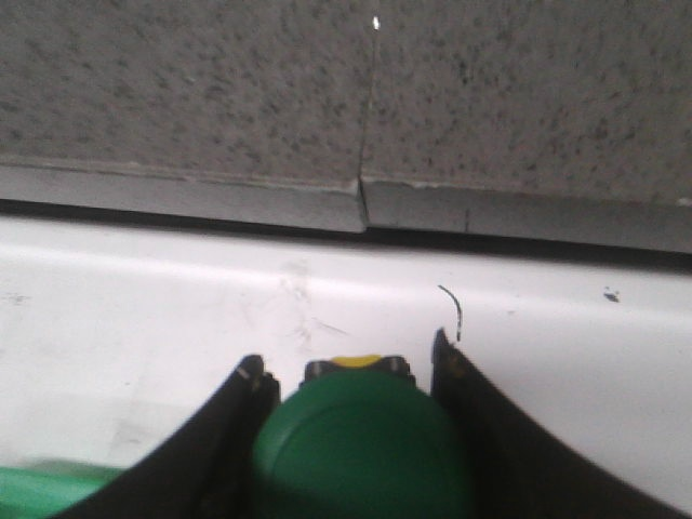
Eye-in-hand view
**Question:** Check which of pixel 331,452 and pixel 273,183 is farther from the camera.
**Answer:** Pixel 273,183

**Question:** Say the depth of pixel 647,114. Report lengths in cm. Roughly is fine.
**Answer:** 17 centimeters

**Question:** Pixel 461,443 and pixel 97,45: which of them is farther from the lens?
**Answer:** Pixel 97,45

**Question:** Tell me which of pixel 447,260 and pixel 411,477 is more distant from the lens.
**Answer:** Pixel 447,260

